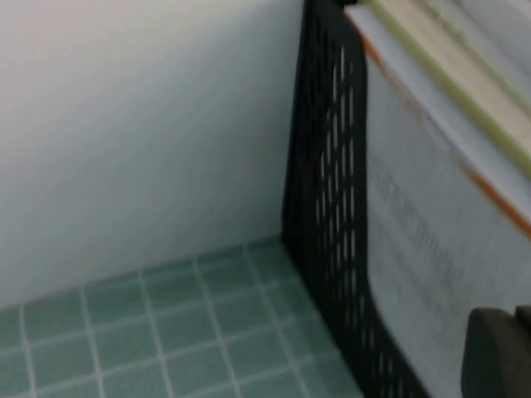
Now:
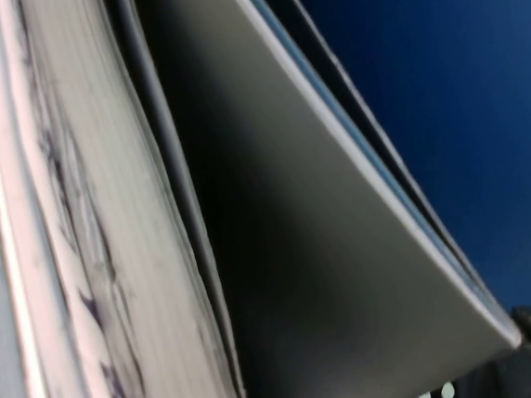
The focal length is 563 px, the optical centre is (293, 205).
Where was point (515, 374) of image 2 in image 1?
on the gripper
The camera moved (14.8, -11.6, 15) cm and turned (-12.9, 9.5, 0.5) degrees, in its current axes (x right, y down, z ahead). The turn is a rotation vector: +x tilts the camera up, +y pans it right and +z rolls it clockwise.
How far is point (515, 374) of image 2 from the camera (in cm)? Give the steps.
Same point in image 1: it moves with the camera, so can't triangulate
Depth ≈ 8.8 cm
